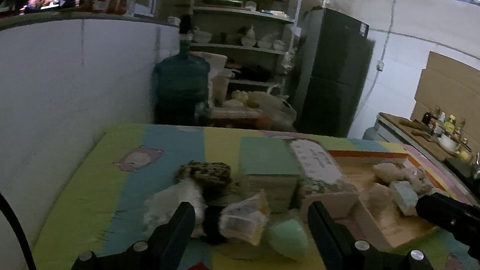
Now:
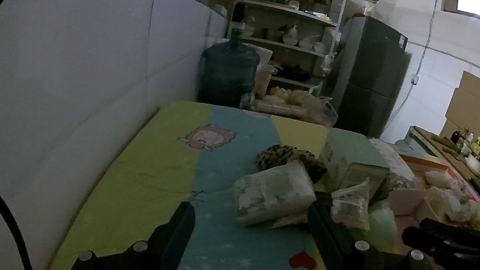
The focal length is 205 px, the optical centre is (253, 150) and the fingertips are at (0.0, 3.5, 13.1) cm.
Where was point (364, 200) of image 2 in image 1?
[260, 213]
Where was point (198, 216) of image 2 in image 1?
[115, 232]
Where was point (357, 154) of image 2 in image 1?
[259, 163]
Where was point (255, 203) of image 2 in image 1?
[151, 220]
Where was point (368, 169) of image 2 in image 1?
[269, 178]
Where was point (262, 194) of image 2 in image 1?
[157, 212]
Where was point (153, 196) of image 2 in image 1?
[87, 217]
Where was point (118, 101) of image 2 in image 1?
[61, 135]
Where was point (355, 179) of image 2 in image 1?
[258, 189]
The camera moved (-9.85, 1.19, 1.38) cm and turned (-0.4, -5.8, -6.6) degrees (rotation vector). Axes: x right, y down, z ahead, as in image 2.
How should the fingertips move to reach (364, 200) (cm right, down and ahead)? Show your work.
Match in image 1: (260, 213)
Lens distortion: too large to triangulate
Depth by eye: about 18.8 cm
Right of the camera: about 11.7 cm
Down from the camera: about 5.3 cm
From the fingertips = (right, down, depth) - fingertips = (11.7, 5.3, 18.8) - (0.0, 3.5, 13.1) = (11.7, 1.8, 5.7) cm
Is that point where the fingertips would close? no
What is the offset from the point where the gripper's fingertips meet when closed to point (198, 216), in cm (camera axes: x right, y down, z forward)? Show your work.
Match in image 1: (115, 232)
Lens distortion: too large to triangulate
Depth by eye: about 19.5 cm
Right of the camera: about -5.6 cm
Down from the camera: about 6.7 cm
From the fingertips = (right, down, depth) - fingertips = (-5.6, 6.7, 19.5) - (0.0, 3.5, 13.1) = (-5.6, 3.2, 6.4) cm
Is that point where the fingertips would close? no
